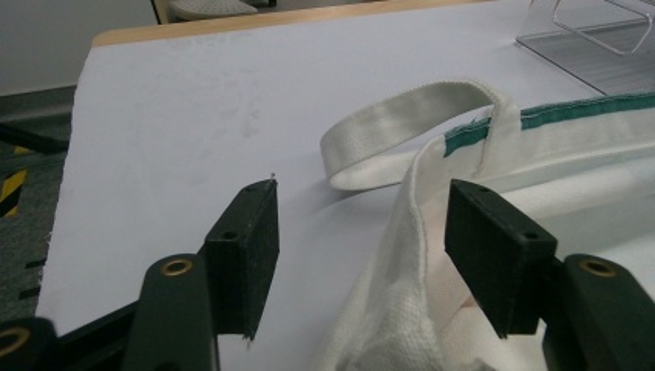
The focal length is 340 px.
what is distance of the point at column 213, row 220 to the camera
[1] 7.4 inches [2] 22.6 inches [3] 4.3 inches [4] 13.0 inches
1
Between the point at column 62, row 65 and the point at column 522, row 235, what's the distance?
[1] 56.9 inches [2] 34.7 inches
1
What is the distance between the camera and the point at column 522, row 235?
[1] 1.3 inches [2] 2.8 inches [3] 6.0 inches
2
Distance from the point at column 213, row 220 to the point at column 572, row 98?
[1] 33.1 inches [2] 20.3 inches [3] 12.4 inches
3
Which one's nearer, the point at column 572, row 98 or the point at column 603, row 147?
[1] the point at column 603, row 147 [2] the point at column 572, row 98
1
